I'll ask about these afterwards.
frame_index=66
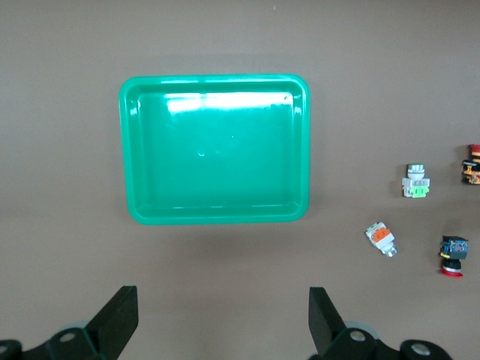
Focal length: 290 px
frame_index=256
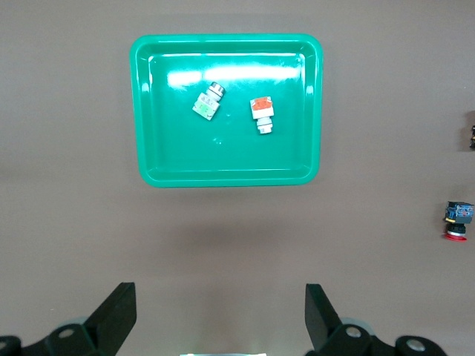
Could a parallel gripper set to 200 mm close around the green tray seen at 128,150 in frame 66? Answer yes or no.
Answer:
no
